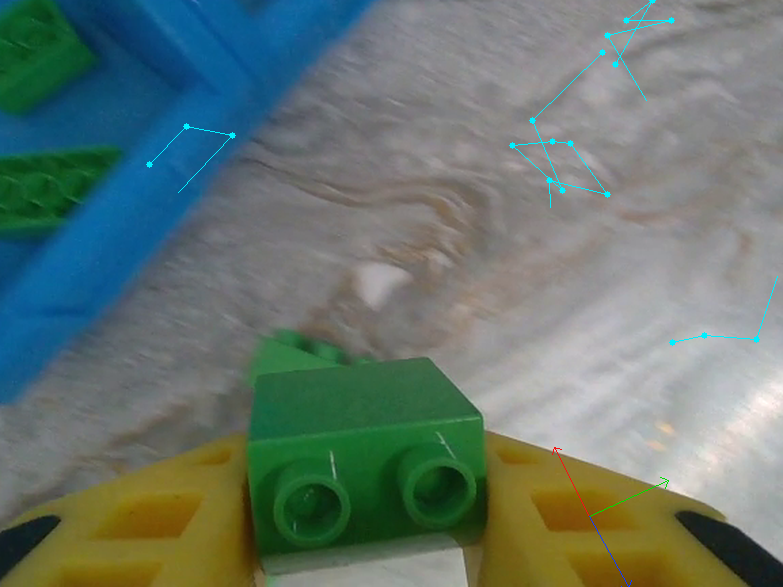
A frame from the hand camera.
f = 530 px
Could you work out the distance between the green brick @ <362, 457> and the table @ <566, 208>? 7.3 inches.
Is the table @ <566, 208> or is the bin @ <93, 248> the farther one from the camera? The table.
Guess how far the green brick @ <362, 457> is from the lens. 2.7 inches.
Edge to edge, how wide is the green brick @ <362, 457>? 1.3 inches.
